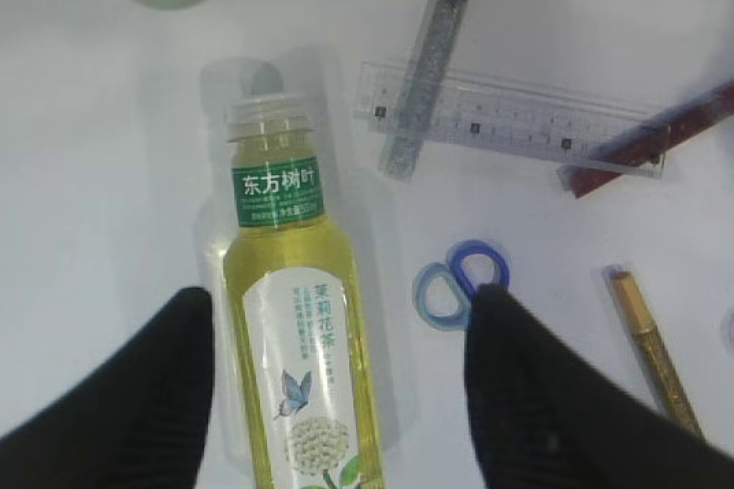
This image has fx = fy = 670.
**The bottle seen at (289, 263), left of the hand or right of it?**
Left.

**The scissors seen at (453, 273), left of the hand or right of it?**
Right.

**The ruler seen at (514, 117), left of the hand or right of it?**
Right.

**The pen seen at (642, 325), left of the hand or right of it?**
Right.

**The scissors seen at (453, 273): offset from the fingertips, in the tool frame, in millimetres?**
Right by 63 millimetres, then down by 114 millimetres, then forward by 210 millimetres.

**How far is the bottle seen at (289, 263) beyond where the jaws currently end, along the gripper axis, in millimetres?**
152 millimetres.

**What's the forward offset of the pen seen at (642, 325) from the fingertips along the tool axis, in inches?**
8 inches.

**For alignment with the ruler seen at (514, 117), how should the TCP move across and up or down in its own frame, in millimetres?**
Right by 96 millimetres, then down by 37 millimetres.

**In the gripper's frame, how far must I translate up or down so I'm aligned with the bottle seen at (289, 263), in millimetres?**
Down by 74 millimetres.

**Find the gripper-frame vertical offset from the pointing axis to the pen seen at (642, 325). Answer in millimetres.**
Down by 143 millimetres.

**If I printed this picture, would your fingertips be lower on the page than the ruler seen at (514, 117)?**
Yes.

